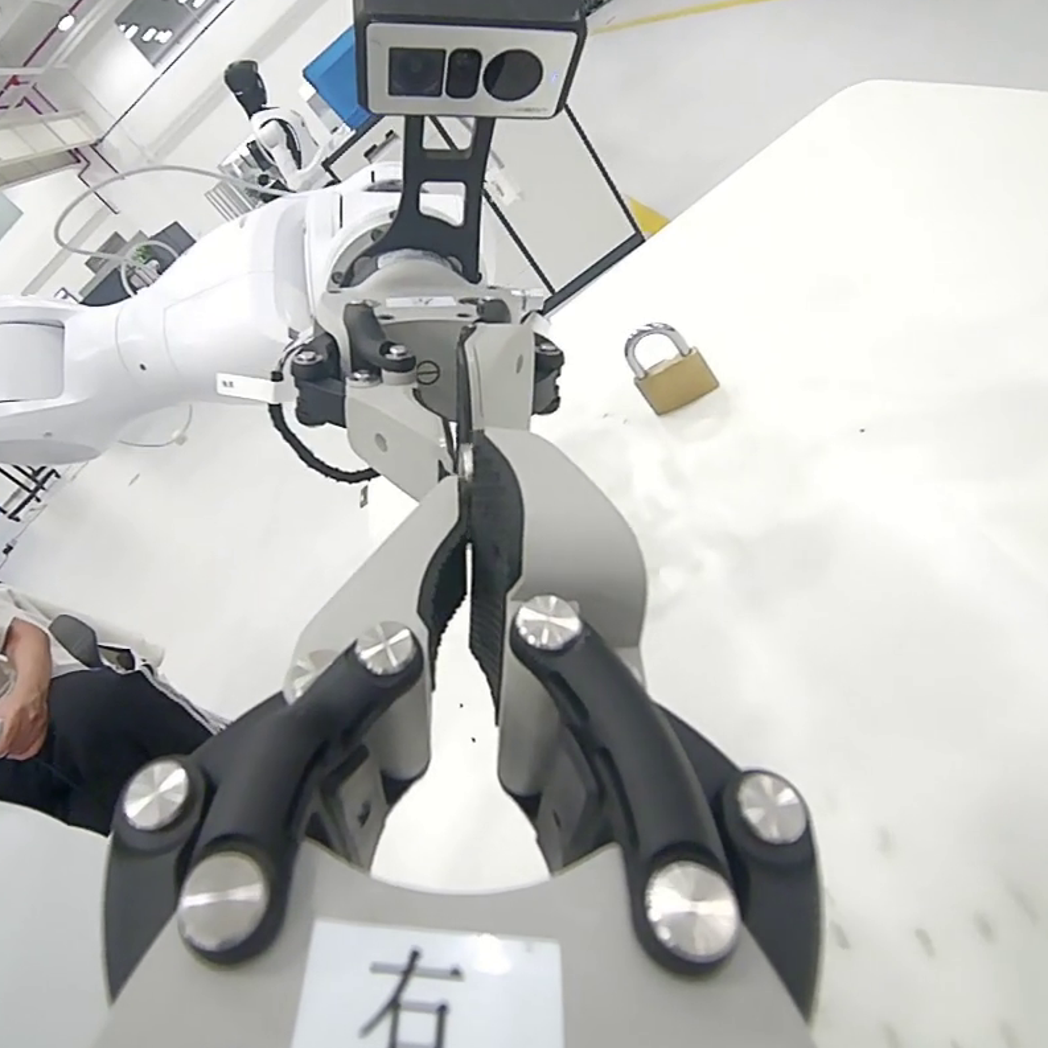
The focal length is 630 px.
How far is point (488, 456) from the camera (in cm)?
11.5
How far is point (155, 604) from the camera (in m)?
3.067
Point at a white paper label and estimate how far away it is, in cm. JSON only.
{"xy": [394, 1007], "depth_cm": 5.1}
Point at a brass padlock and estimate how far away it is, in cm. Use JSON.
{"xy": [675, 382], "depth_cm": 40.9}
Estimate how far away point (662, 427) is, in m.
0.419
